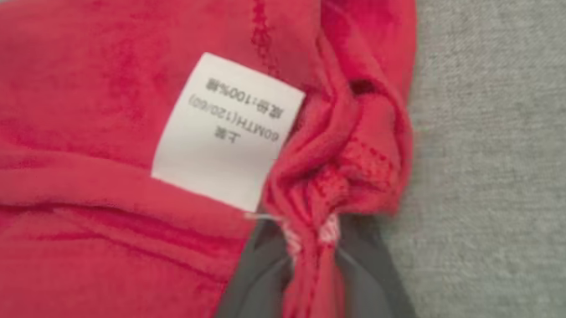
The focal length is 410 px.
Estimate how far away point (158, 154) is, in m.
0.093
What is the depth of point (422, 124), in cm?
9.9
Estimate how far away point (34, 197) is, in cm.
10.1
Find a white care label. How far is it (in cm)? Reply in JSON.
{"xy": [229, 128], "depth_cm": 8.9}
